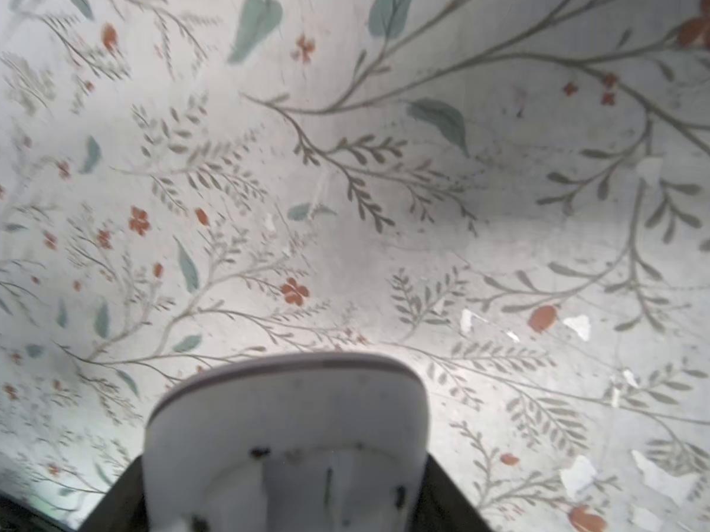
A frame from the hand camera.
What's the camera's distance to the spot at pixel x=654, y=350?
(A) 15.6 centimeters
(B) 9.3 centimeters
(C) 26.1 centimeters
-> A
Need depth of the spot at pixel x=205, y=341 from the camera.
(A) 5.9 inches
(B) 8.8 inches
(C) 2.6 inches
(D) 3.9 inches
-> B
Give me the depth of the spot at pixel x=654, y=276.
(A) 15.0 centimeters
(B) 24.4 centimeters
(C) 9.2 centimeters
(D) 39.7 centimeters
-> A
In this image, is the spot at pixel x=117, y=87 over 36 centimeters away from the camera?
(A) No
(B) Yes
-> A
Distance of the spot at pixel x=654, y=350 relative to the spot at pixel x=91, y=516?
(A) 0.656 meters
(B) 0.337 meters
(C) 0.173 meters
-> C
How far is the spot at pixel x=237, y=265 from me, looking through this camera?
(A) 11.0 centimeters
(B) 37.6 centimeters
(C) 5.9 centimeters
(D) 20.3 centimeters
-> D
